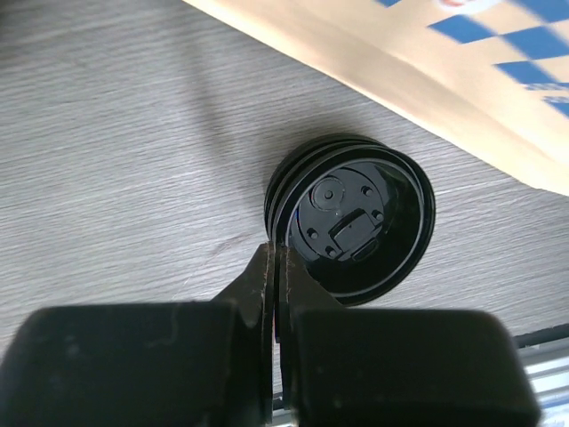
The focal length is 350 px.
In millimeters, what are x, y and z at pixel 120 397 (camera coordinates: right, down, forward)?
(-14, 16, 30)

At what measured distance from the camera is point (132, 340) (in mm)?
33

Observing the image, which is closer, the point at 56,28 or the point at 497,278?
the point at 56,28

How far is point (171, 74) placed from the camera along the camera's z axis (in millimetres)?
187

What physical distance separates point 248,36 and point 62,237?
16.5 centimetres

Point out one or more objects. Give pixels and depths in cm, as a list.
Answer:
- lid (356, 222): 19.4 cm

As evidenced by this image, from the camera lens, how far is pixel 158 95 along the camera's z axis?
190 mm

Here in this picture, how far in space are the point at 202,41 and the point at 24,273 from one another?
0.183 meters

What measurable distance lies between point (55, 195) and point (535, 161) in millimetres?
302

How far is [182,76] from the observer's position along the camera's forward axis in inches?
7.40

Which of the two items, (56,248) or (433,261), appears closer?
(56,248)

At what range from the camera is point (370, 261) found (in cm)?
20.1

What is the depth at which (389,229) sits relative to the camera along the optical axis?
199mm

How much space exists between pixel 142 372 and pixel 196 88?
0.603ft

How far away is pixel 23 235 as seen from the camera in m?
0.211

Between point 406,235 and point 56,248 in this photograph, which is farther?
point 56,248

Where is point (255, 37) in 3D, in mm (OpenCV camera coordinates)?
(-16, -93, 183)

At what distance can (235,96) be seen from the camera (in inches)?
7.69
